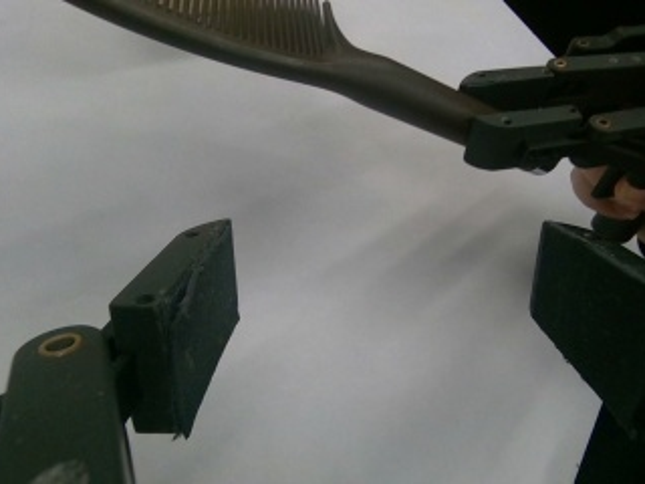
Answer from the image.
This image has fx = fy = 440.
**How far off is the surface at (206, 315) from the surface at (61, 339), in millimeters? A rough figure will do.**
23 mm

**How far off is the surface at (398, 107) from the surface at (452, 160), in millimeters? A rough figure will do.**
155 mm

**How far off is the surface at (192, 345) from the surface at (194, 43), in millimeters? A rough figure will do.**
100 mm

